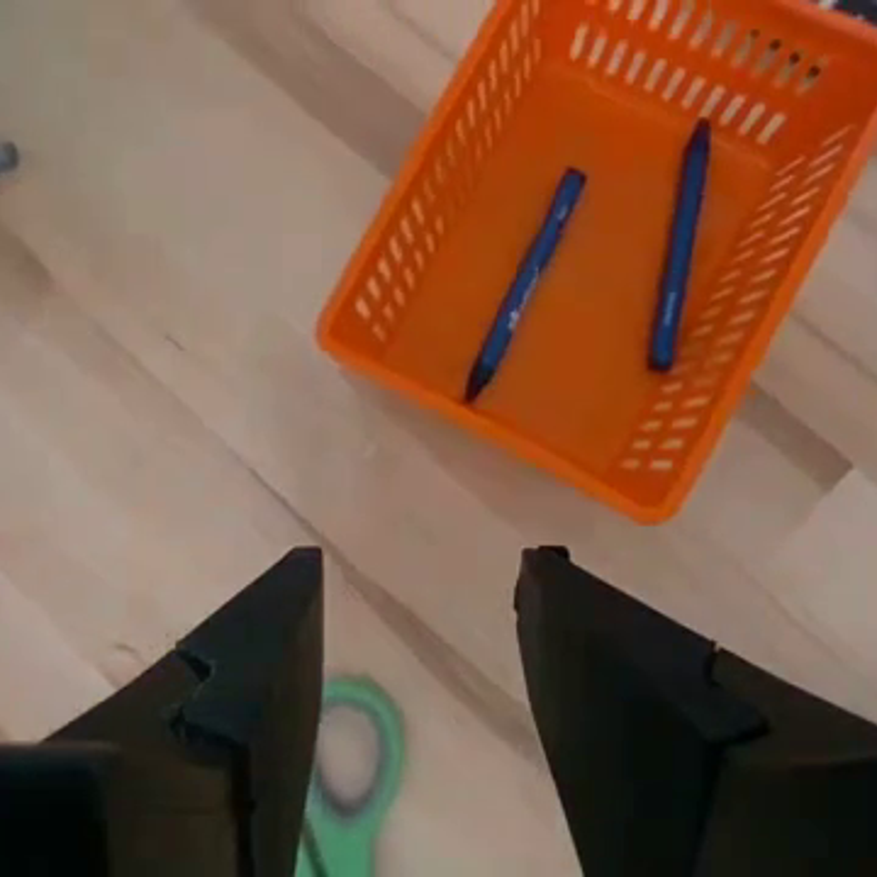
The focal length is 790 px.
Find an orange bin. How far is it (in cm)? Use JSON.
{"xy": [629, 244], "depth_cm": 27.5}
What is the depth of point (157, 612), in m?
0.28
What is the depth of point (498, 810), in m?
0.27
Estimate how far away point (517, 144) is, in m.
0.28
